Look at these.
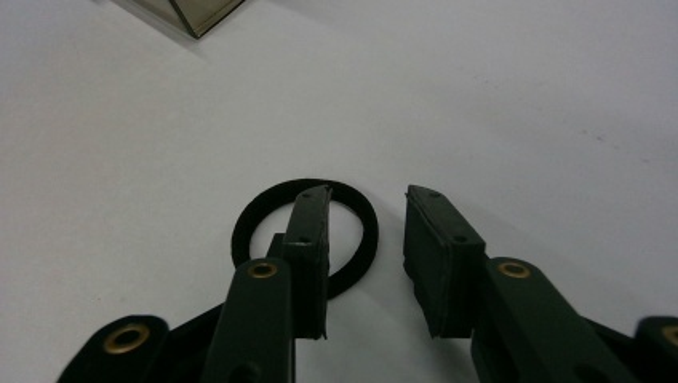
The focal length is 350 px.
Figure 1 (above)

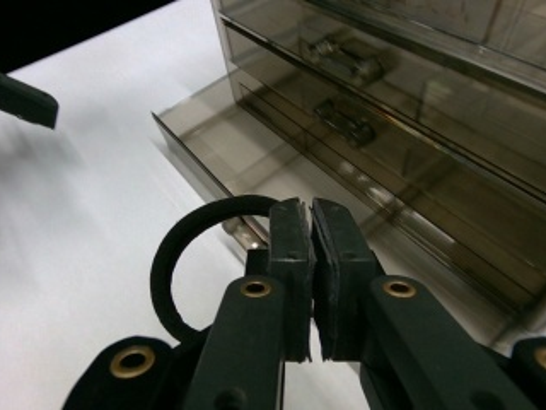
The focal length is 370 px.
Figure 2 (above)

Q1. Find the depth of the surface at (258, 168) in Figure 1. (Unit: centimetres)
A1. 14.0 centimetres

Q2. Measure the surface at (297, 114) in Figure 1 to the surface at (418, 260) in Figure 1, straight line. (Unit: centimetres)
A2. 9.2 centimetres

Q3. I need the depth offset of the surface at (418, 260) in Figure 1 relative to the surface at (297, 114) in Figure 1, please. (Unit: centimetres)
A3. -6.7 centimetres

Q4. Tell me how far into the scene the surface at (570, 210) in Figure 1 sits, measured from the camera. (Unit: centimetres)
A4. 11.5 centimetres

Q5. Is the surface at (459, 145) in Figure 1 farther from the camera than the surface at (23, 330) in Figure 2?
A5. No

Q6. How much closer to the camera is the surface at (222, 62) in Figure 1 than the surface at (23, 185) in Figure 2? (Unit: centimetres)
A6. 9.0 centimetres

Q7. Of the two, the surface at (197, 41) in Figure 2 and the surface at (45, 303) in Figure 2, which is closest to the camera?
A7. The surface at (45, 303) in Figure 2

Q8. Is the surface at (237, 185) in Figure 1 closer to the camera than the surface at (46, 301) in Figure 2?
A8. Yes

